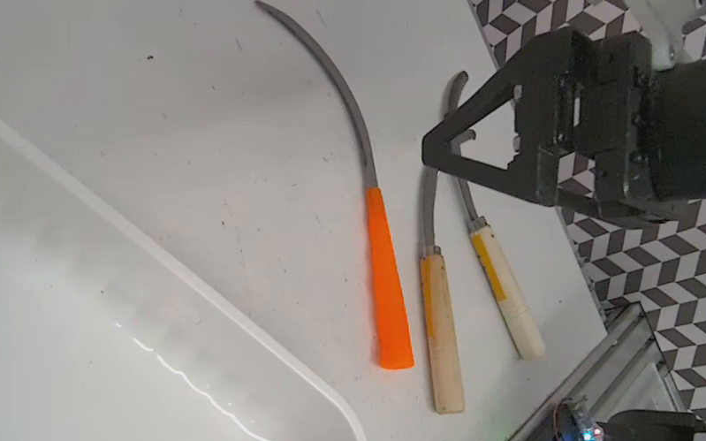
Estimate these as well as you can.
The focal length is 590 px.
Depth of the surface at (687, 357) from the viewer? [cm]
73.5 cm
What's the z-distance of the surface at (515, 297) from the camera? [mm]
588 mm
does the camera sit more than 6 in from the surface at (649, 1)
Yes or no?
yes
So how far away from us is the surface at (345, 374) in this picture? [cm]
45.3 cm
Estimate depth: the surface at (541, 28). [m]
0.686 m
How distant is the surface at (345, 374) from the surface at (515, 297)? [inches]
8.3 in
